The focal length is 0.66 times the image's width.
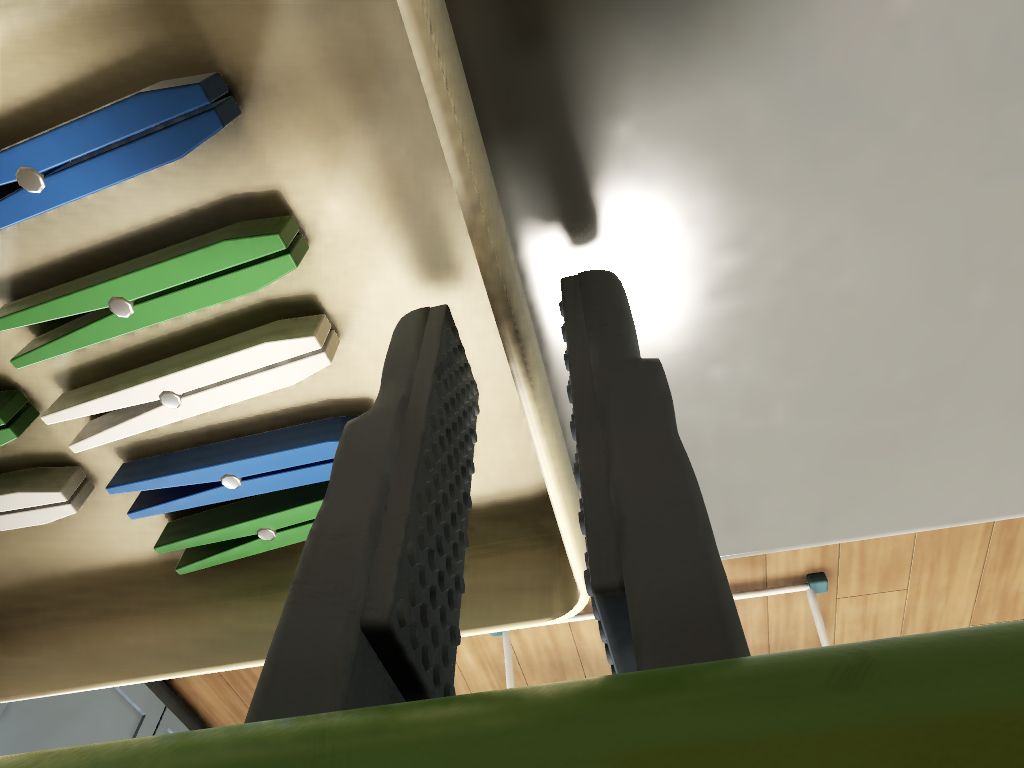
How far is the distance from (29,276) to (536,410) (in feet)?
0.391

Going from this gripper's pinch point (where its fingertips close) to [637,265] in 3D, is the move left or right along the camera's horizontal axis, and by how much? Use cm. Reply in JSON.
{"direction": "right", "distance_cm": 2.7}

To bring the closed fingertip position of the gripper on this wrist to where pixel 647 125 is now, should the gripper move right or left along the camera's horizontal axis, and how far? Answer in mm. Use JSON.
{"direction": "right", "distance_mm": 26}

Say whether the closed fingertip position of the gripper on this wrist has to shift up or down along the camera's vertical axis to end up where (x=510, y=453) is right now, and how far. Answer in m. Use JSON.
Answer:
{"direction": "down", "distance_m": 0.036}

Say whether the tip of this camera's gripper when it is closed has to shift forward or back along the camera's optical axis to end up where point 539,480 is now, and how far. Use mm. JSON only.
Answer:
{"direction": "forward", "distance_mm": 44}

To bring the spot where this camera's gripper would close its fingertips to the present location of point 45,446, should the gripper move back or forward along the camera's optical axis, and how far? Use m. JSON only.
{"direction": "forward", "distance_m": 0.039}

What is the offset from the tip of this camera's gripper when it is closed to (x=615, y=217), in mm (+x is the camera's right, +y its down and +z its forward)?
(21, -19, 3)

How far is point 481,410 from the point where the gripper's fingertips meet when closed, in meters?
0.040

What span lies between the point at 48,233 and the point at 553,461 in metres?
0.120

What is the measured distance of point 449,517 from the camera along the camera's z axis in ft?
0.332

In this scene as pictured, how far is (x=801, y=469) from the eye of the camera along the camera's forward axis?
0.622 feet

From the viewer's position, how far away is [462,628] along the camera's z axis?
6.99 inches

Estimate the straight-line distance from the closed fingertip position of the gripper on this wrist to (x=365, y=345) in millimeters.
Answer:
42

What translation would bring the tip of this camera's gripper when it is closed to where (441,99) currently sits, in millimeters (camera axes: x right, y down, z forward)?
(-12, -25, -44)

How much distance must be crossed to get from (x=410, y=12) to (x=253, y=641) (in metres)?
0.167

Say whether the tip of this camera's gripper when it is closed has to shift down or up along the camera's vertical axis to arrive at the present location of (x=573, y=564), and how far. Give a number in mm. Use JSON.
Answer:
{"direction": "down", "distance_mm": 60}

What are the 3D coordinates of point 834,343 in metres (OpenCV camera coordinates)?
(0.078, -0.010, 0.166)

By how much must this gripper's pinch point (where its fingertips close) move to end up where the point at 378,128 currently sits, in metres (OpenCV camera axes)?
(-0.028, -0.033, -0.010)

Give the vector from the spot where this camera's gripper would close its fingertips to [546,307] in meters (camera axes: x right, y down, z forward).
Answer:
(0.007, -0.001, 0.016)

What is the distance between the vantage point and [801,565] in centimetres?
148.6
